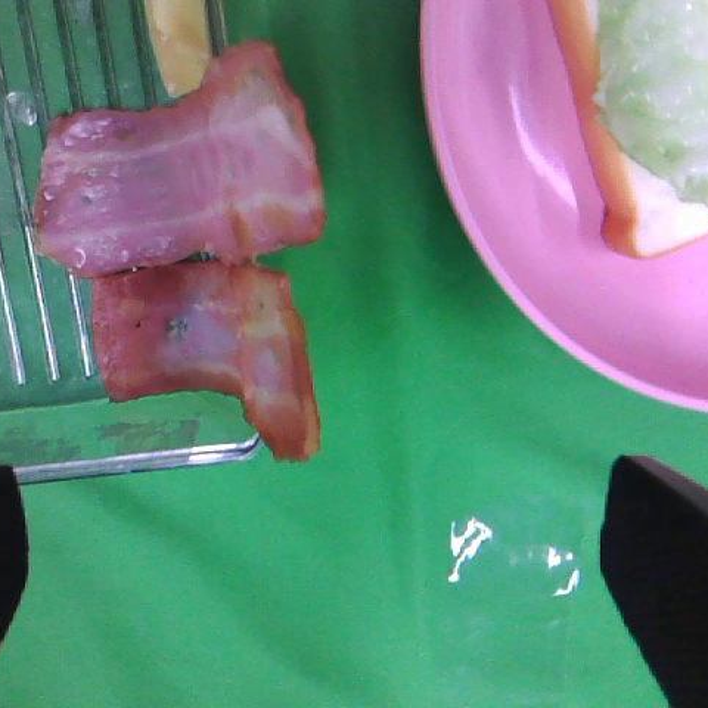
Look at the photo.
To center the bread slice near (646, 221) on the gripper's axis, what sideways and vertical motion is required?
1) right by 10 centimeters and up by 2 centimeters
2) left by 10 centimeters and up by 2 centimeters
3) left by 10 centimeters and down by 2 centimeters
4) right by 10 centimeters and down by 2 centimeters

1

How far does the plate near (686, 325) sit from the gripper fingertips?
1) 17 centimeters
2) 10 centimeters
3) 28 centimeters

1

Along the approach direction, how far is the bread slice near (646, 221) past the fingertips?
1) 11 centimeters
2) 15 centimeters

1

